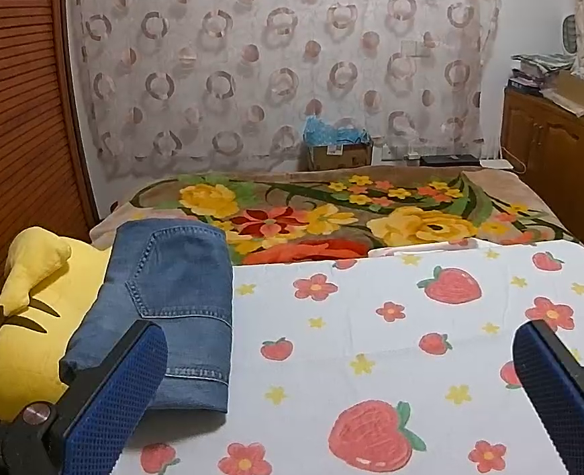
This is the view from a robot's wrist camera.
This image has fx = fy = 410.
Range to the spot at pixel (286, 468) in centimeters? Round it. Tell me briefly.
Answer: The camera is 30cm from the spot at pixel (286, 468).
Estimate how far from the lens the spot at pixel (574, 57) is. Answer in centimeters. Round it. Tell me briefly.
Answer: That's 173cm.
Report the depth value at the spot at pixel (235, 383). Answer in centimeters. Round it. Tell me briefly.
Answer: About 38cm from the camera.
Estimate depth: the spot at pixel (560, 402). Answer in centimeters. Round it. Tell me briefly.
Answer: Maybe 8cm.
